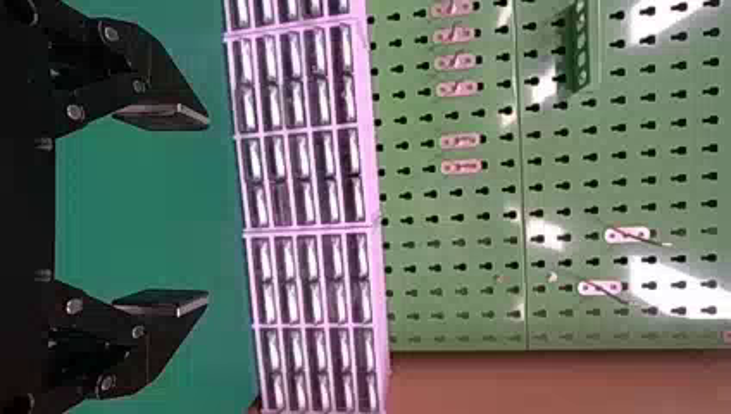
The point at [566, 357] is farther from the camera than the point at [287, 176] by 6 in.
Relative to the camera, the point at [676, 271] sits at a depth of 27 in.
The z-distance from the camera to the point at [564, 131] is 27 in.
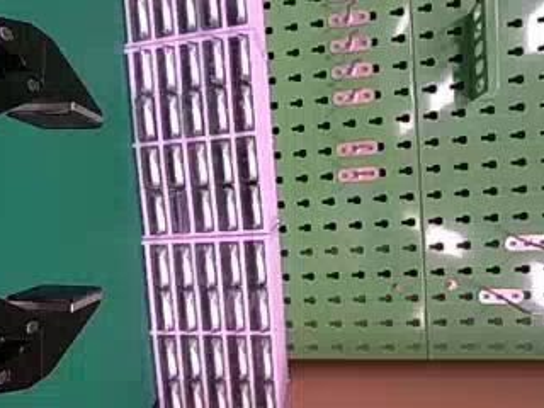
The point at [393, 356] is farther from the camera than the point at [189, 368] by 4 in.
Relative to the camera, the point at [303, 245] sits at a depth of 29 in.
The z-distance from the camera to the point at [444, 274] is 28 in.
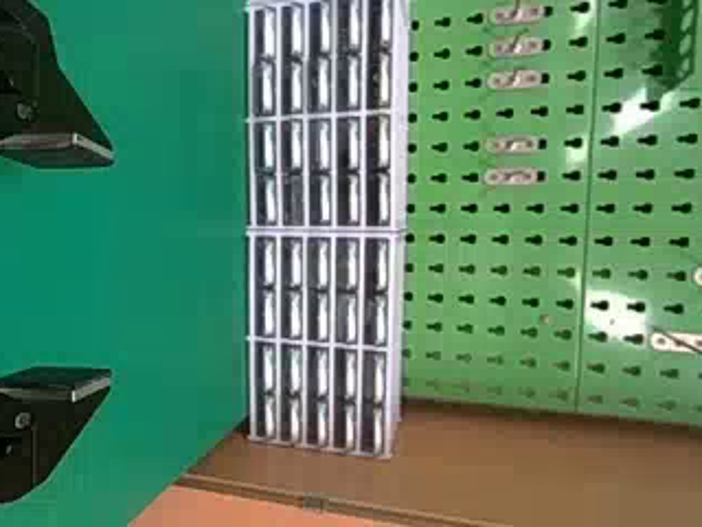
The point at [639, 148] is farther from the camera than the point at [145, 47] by 10 in.
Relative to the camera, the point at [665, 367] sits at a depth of 29 in.
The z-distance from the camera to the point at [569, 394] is 31 in.
